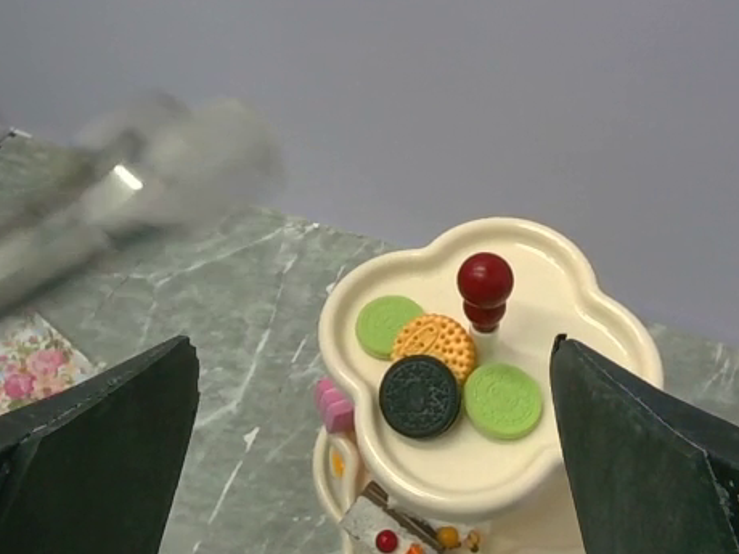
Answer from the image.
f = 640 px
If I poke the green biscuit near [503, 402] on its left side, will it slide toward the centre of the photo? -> no
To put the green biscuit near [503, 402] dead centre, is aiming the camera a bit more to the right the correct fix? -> yes
